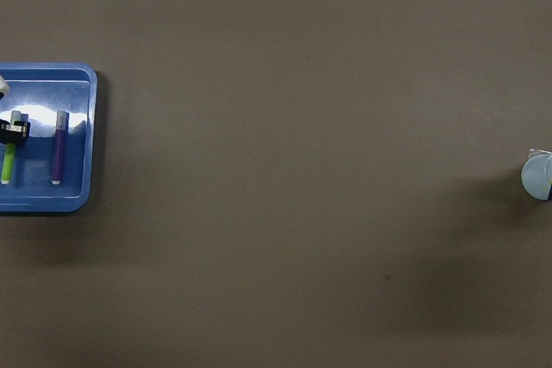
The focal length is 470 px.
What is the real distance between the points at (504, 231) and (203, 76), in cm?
62.4
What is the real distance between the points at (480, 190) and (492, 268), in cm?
14.1
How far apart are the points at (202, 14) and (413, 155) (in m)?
0.49
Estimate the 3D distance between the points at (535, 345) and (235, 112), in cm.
68.0
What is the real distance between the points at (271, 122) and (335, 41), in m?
0.20
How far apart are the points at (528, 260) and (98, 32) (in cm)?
90.1
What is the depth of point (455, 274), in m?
0.85
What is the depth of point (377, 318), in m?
0.84
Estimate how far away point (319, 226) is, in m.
0.86
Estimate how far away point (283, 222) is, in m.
0.86
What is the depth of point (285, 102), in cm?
89.5
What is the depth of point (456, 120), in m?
0.89
